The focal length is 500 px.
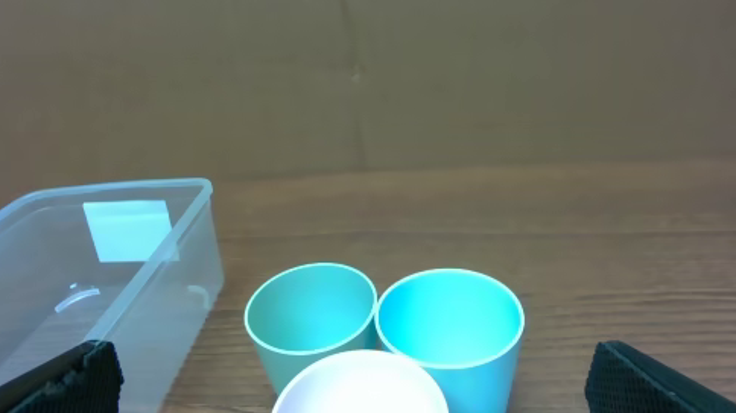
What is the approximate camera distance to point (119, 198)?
42.7 centimetres

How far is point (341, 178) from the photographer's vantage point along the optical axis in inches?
25.01

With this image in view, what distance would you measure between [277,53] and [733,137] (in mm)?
523

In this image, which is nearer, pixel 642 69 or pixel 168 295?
pixel 168 295

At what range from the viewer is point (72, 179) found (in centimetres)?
70.0

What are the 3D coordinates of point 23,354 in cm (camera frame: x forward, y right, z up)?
(39.2, -28.2, -12.1)

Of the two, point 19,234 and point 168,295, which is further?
point 19,234

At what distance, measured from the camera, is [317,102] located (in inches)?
23.62

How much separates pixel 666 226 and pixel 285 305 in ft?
1.181

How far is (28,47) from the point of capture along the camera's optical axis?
1.991 feet

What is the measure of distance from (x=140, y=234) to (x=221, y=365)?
0.512 feet

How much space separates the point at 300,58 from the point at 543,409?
444mm

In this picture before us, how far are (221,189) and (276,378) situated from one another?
1.389 ft

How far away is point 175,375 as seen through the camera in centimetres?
35.6

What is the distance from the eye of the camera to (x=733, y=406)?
7.0 cm

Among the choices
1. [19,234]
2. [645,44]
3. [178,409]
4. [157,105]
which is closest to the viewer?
[178,409]

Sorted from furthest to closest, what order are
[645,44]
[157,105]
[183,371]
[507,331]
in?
[157,105] → [645,44] → [183,371] → [507,331]

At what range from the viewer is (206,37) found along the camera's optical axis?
57.6cm

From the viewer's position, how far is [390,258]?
462 mm

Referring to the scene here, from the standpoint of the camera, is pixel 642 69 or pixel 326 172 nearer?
pixel 642 69

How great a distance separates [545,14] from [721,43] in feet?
0.590

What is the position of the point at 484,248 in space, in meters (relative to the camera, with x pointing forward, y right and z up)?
(0.461, 0.106, -0.038)

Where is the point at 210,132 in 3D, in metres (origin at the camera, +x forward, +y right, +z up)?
(0.637, -0.207, 0.097)
